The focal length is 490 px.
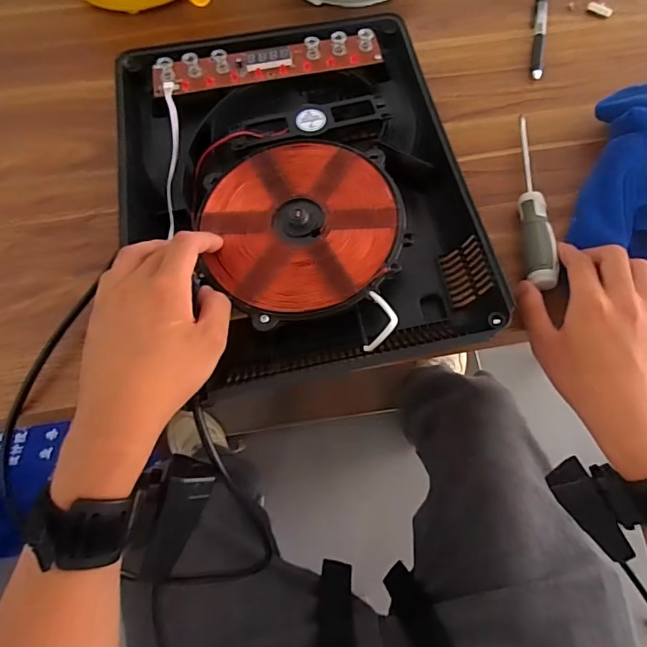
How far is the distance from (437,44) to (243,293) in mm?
385

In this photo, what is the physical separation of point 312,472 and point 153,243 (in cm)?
75.9

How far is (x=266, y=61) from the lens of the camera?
17.28 inches

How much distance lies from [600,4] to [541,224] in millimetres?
332

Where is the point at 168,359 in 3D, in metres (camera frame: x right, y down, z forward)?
(-0.091, 0.020, 0.300)

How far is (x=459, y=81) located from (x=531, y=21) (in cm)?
14.0

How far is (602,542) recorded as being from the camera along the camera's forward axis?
348 mm

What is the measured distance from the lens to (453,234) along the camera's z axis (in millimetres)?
400

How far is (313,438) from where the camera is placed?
102.5 centimetres

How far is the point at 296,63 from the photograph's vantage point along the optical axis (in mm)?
439

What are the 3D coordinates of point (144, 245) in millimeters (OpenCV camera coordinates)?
(-125, -56, 351)

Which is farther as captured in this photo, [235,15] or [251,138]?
[235,15]

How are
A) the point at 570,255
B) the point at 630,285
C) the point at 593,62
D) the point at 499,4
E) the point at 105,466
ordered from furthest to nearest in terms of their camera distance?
the point at 499,4
the point at 593,62
the point at 570,255
the point at 630,285
the point at 105,466

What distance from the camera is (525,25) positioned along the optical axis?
1.703 feet

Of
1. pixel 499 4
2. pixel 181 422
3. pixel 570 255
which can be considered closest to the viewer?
pixel 570 255

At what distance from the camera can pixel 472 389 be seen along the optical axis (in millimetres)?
576

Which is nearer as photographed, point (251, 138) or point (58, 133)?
point (251, 138)

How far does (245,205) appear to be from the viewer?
1.266 feet

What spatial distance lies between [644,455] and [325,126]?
13.67 inches

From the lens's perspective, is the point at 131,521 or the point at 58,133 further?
the point at 58,133

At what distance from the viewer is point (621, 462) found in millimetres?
318

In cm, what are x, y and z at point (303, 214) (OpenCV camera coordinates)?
(-1.4, -8.4, 36.9)

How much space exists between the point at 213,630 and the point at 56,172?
0.455 metres
